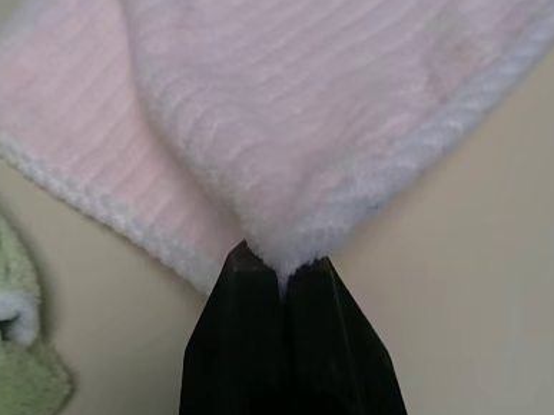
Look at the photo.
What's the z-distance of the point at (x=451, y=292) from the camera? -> Around 17.1 cm.
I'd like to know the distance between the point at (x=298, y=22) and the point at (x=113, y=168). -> approx 7.6 cm
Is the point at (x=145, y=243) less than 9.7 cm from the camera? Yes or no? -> No
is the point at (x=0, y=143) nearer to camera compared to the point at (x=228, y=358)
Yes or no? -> No
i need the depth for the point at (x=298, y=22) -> 18.5 cm.
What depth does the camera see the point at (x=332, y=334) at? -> 8.5 cm.
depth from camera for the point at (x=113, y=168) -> 17.1 cm.
